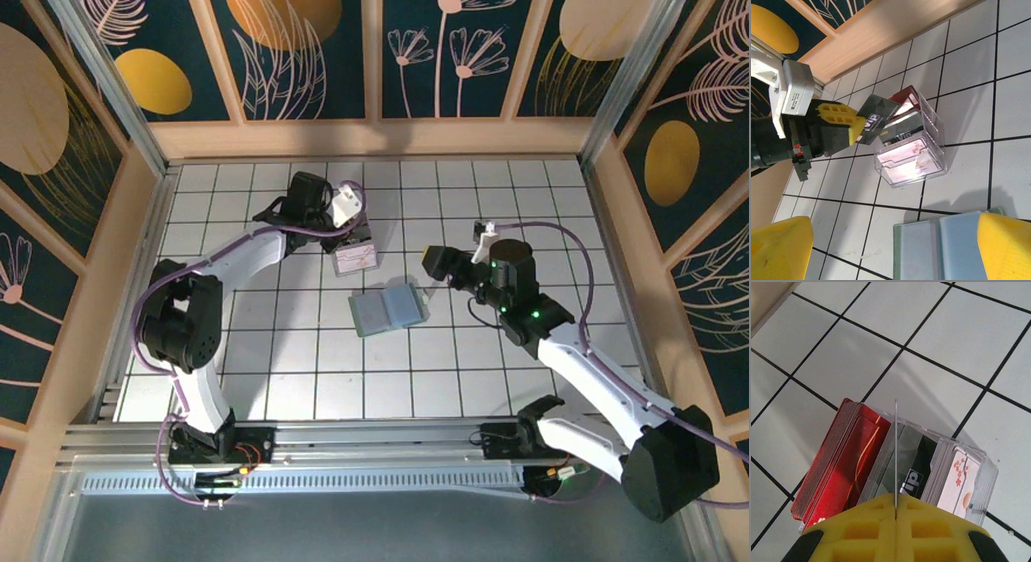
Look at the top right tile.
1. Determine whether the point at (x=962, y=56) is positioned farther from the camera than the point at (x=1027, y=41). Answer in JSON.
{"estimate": true}
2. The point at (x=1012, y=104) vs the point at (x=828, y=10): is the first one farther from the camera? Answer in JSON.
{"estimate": false}
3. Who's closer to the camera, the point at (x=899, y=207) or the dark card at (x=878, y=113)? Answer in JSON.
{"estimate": "dark card at (x=878, y=113)"}
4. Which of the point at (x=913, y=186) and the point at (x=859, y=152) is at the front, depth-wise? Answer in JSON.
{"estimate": "point at (x=913, y=186)"}
